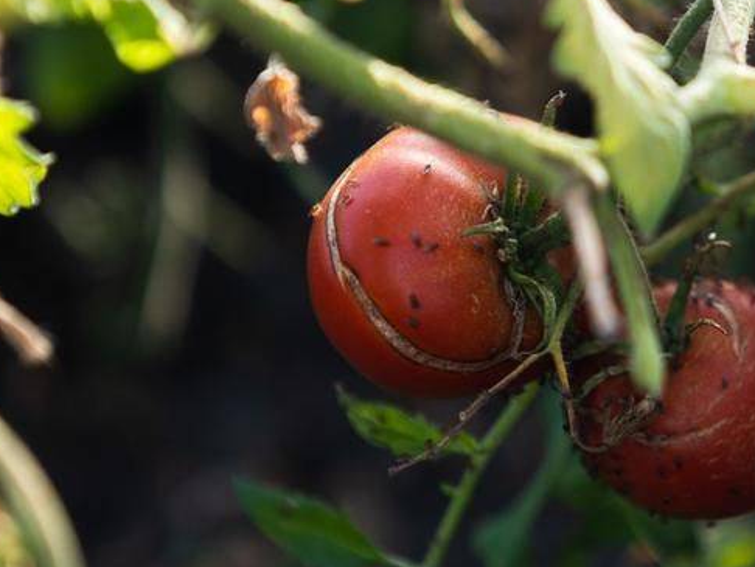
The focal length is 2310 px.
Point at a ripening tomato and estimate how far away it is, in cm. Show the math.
Location: (417, 271)
Endpoints: (379, 140), (454, 395)
Size in pixels = √((454 - 379)² + (395 - 140)²) = 266 px
True size ≈ 6.4 cm
Distance from the camera = focal length · true size / size in pixels = 2310 · 6.4 / 266 = 55.6 cm
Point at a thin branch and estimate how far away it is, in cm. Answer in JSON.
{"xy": [720, 207], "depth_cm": 64.1}
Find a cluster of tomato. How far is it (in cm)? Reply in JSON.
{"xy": [485, 328], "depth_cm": 55.6}
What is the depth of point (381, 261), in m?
0.556
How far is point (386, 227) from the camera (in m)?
0.556
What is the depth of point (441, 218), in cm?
55.3
